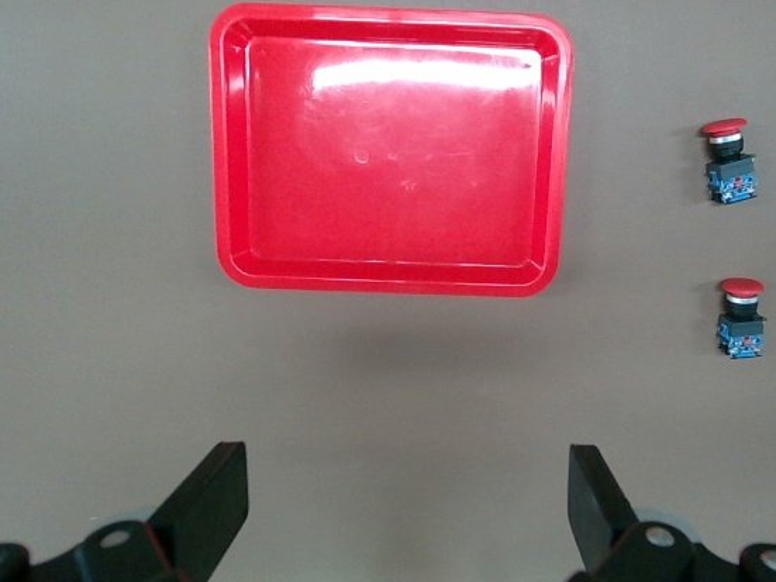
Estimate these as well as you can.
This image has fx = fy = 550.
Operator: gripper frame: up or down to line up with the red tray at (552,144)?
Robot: up
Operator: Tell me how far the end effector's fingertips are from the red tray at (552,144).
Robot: 39.9 cm
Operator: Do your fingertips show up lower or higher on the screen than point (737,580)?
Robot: higher
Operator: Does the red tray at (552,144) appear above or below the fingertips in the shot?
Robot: above
